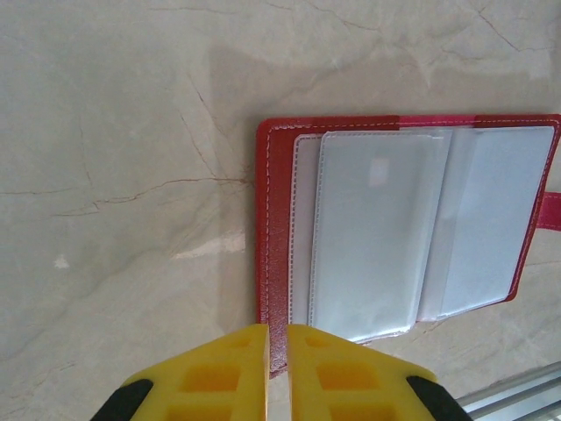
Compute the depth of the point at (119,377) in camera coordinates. 0.125 m.
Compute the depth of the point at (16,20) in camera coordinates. 0.083 m.
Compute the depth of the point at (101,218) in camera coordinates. 0.105 m.
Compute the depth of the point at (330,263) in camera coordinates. 0.139 m.
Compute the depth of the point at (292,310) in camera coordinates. 0.140 m.
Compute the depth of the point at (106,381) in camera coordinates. 0.123 m.
